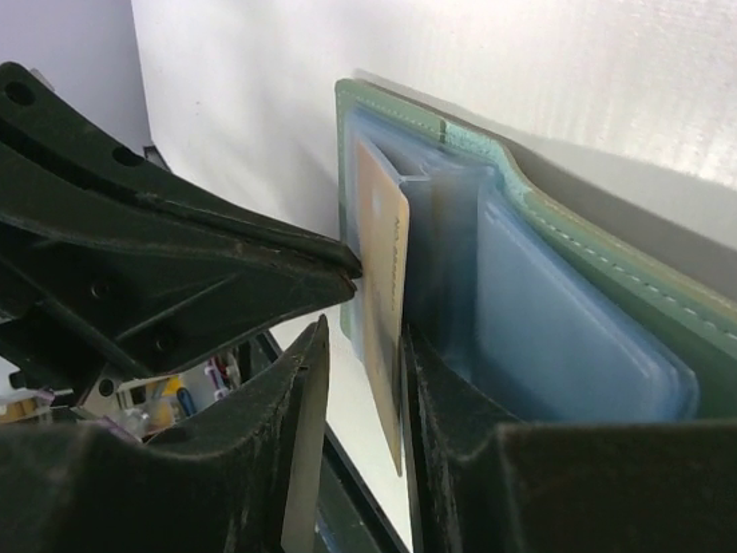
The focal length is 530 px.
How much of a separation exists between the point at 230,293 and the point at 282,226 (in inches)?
1.12

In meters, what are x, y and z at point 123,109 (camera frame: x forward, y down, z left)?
(0.632, -0.201, 0.294)

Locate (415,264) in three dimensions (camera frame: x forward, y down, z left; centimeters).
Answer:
(13.1, -0.3, -1.2)

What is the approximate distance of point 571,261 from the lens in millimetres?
96

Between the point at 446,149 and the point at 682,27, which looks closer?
the point at 682,27

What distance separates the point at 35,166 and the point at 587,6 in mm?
146

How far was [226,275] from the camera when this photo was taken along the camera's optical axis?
0.168m

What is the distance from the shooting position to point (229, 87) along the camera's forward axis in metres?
0.302

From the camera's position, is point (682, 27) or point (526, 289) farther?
point (526, 289)

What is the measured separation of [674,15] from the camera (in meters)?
0.082

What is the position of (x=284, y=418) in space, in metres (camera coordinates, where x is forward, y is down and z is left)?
(0.086, 0.023, 0.014)

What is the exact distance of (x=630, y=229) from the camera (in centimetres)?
9.7

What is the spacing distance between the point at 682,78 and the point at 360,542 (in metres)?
0.267

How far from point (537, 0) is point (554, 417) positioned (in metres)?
0.083

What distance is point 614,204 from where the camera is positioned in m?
0.099

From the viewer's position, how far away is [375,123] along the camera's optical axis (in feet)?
0.504

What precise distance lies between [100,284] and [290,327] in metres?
0.138

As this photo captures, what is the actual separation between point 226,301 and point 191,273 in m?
0.016

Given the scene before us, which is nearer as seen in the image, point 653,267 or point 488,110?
point 653,267

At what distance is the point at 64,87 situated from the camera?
0.590 meters

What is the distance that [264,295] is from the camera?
0.569 feet

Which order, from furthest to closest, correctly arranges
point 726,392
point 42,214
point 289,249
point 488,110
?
1. point 289,249
2. point 42,214
3. point 488,110
4. point 726,392

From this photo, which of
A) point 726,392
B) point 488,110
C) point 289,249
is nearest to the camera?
point 726,392
